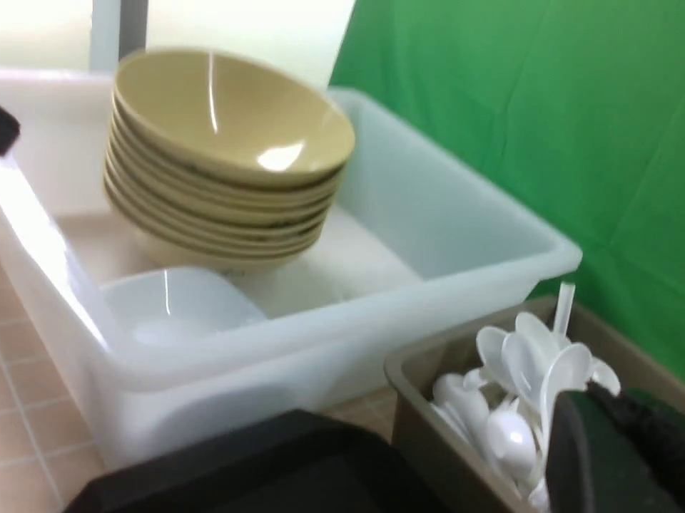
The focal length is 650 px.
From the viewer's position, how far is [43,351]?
53.7 centimetres

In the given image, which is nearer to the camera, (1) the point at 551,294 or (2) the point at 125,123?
(2) the point at 125,123

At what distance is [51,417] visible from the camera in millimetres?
485

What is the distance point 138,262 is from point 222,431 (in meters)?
0.265

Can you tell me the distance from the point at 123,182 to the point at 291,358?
0.239m

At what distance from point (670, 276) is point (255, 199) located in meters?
0.425

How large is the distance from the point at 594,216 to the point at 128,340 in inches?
21.06

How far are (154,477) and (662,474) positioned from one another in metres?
0.396

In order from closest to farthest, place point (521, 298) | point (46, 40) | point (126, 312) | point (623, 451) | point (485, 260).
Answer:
1. point (623, 451)
2. point (126, 312)
3. point (521, 298)
4. point (485, 260)
5. point (46, 40)

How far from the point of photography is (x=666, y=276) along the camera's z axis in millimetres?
652

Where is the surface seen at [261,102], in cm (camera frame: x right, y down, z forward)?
(-8.6, -16.3, 69.4)

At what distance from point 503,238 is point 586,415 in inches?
26.16

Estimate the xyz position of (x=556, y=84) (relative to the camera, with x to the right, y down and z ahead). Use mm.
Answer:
(245, -197, 738)

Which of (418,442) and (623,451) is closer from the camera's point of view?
(623,451)

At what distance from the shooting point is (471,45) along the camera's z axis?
2.740 feet

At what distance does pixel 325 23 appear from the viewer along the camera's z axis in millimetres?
1766

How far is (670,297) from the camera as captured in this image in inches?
25.62

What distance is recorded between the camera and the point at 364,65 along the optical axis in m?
1.007

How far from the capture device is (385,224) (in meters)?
0.896

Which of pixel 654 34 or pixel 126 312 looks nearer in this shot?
pixel 126 312

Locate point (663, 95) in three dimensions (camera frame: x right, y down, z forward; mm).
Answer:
(321, -162, 642)

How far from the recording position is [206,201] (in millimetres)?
543

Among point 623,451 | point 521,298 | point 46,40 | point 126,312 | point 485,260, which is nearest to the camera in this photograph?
point 623,451
